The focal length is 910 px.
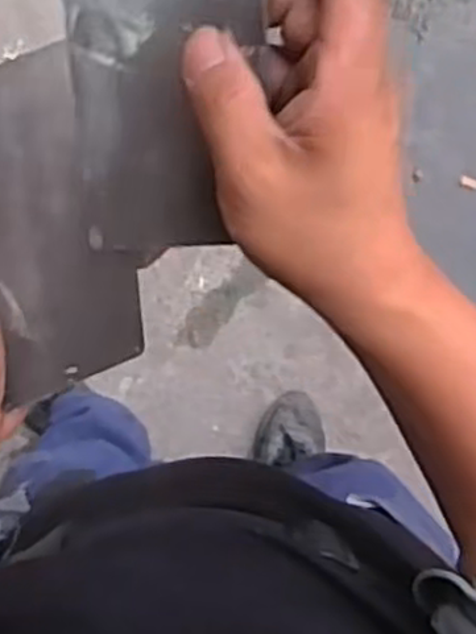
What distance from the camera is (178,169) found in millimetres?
352

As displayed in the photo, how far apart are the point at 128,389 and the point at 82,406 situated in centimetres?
18.0

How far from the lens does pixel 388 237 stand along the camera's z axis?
32.6cm

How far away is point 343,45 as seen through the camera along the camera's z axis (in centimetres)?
29.6

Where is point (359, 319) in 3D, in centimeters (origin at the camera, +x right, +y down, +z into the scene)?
(4.3, 0.1, 32.5)

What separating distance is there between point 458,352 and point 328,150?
0.087m

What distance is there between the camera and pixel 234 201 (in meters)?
0.315

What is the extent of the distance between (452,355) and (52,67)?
179 millimetres

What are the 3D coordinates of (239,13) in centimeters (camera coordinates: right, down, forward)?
(0.0, -10.9, 32.7)

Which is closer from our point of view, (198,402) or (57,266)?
(57,266)

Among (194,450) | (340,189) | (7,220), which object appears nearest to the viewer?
(340,189)

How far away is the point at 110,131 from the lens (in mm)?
347

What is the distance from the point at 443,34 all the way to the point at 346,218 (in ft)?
4.116

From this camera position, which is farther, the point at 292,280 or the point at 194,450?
the point at 194,450

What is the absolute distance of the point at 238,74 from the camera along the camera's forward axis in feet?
1.036

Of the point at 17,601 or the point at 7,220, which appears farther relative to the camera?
the point at 17,601

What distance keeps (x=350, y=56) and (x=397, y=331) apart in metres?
0.096

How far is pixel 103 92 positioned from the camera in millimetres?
342

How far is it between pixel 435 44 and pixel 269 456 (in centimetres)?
70.3

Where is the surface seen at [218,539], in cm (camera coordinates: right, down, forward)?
(-0.8, 8.9, 36.7)

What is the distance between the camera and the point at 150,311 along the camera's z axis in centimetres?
137.1

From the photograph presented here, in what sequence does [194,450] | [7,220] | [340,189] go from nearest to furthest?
[340,189] < [7,220] < [194,450]

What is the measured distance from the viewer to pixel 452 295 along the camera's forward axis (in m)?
0.343
